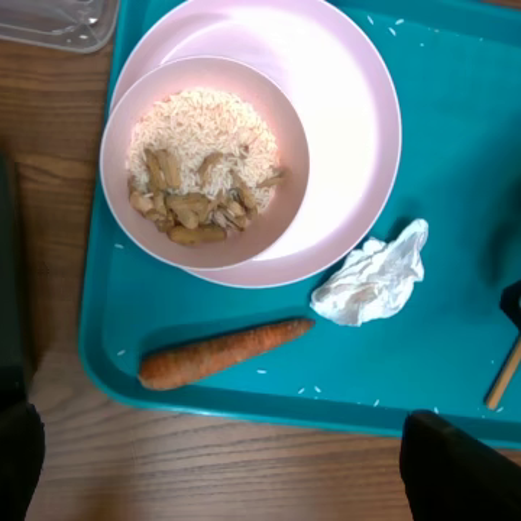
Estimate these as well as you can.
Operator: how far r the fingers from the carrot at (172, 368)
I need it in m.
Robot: Approximately 0.230 m.
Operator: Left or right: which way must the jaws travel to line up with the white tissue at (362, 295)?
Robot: Should be right.
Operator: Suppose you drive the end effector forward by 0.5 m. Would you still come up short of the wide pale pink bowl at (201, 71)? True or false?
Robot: False.
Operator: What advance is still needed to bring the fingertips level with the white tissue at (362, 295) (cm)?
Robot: About 20.7 cm along the axis.
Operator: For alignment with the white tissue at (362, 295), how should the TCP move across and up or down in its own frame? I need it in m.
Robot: Move the gripper 0.094 m to the right and 0.090 m down.
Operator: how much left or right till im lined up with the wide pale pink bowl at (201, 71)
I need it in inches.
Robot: My estimate is 0.5 in to the left.
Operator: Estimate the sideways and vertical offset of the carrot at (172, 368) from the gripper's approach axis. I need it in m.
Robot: Aligning the claw with the carrot at (172, 368) in the gripper frame takes 0.035 m to the left and 0.133 m down.
